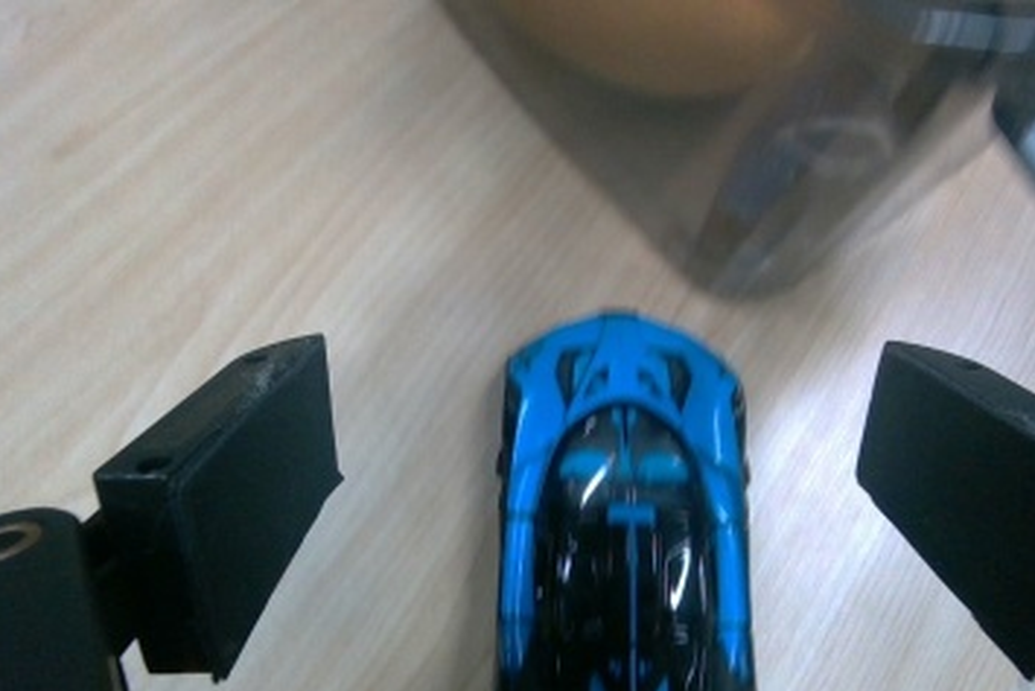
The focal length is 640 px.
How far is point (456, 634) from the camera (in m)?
0.17
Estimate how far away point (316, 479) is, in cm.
9.6
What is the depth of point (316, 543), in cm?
18.4
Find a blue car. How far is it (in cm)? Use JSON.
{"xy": [622, 604], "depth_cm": 15.0}
